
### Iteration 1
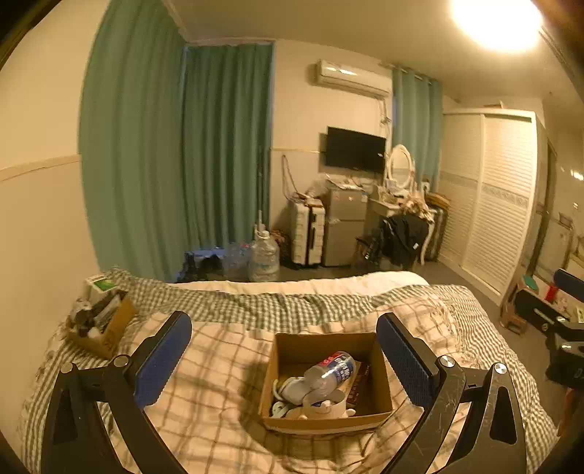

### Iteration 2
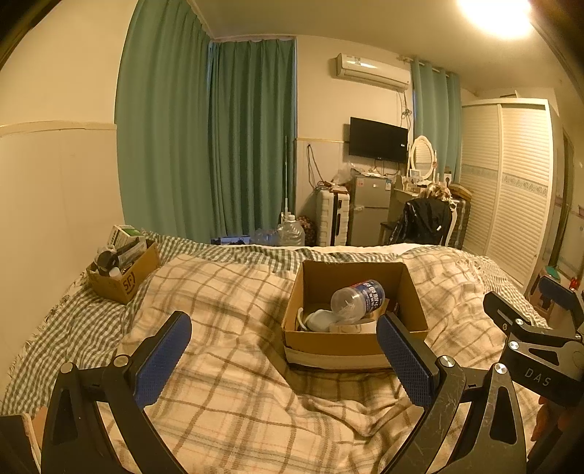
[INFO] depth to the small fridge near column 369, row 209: 2063 mm
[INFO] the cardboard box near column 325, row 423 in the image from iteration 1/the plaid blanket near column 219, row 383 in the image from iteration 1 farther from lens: The plaid blanket
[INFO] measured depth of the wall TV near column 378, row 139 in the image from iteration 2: 2092 mm
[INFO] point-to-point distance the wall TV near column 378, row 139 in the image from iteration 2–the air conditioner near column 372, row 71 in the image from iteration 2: 814 mm
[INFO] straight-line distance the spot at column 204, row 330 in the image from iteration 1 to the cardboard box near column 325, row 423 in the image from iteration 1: 341 mm
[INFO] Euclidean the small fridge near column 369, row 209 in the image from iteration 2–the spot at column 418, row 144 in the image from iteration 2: 1123 mm
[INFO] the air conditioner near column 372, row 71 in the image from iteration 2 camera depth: 1698 mm
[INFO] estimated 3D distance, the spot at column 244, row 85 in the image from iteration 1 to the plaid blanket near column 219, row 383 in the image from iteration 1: 2478 mm
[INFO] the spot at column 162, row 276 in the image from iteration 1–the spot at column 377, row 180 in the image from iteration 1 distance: 2423 mm
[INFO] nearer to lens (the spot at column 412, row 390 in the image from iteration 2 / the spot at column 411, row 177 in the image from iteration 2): The spot at column 412, row 390 in the image from iteration 2
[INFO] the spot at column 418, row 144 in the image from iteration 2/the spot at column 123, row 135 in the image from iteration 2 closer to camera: The spot at column 123, row 135 in the image from iteration 2
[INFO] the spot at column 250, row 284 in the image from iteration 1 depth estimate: 870 mm
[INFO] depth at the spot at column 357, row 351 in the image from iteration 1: 437 mm
